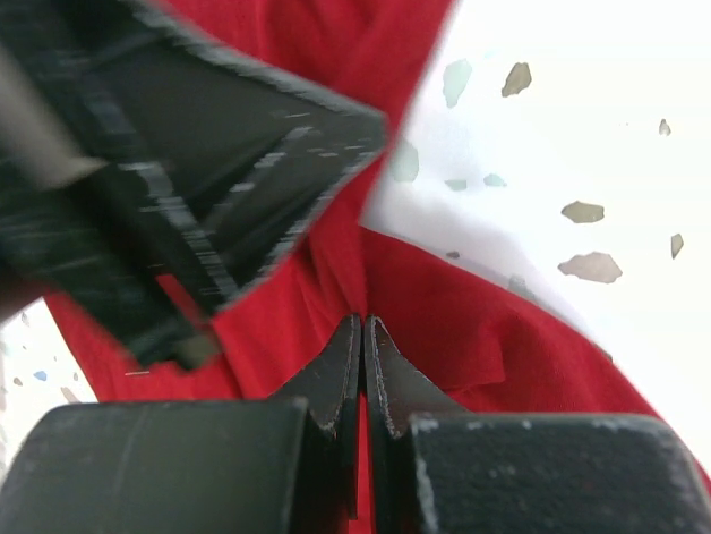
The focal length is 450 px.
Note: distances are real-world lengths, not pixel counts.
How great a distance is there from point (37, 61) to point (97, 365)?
0.830 feet

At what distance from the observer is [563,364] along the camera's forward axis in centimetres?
16.6

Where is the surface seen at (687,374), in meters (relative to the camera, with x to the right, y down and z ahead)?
(0.120, 0.039, 0.156)

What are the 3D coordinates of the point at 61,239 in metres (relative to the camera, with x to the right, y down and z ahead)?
(-0.050, -0.005, 0.076)

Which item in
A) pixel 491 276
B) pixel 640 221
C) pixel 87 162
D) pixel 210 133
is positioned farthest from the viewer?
pixel 491 276

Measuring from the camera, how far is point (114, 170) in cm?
8.3

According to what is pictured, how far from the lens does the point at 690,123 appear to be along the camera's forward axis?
139 mm

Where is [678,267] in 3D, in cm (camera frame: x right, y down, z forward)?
(11.2, 0.0, 14.9)

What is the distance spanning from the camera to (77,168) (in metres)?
0.075

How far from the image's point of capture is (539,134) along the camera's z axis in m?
0.157

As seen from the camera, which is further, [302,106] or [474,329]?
[474,329]

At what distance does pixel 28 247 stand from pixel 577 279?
163 mm

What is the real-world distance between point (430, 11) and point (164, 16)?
106 mm

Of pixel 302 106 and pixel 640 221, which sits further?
pixel 640 221

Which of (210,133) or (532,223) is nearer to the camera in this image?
(210,133)

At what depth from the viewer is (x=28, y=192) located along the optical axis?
7.1 cm

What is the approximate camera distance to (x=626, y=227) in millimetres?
153

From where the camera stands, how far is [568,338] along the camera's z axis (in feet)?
0.544

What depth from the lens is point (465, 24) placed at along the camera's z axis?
157 millimetres

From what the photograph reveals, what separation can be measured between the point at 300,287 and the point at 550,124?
0.123 meters

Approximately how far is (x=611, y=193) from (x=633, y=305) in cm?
4.2

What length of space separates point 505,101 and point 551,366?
100 mm

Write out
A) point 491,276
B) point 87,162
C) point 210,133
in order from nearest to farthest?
1. point 87,162
2. point 210,133
3. point 491,276
